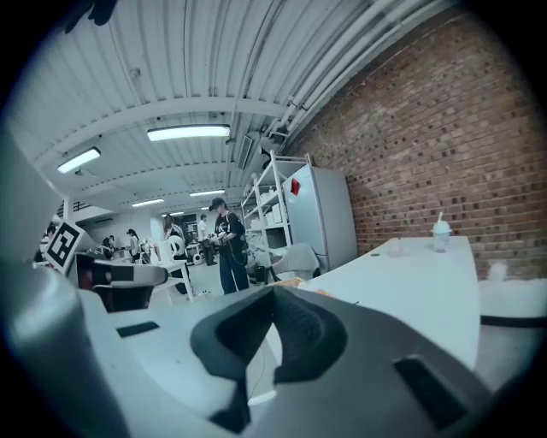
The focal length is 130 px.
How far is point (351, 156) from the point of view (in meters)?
1.261

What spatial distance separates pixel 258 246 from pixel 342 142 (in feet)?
8.507

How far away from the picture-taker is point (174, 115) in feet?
4.470

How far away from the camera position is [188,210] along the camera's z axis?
4548 millimetres

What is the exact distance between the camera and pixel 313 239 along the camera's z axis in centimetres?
119.4

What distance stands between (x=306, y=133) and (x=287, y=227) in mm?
1598

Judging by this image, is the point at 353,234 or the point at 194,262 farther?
the point at 194,262

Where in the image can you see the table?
(411, 275)

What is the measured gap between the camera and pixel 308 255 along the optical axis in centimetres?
119.6

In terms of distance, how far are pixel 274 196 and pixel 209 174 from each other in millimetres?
2959

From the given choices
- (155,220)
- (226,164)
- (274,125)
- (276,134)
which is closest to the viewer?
(274,125)

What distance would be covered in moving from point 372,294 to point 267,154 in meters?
2.444

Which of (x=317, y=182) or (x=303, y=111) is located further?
(x=303, y=111)

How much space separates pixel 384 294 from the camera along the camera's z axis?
0.314 meters

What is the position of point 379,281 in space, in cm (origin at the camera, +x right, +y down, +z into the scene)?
(41.7, 24.2, 39.8)

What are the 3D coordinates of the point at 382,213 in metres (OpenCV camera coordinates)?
(1.061, -0.064, 1.051)

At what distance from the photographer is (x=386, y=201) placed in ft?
3.270

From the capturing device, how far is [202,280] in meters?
2.781
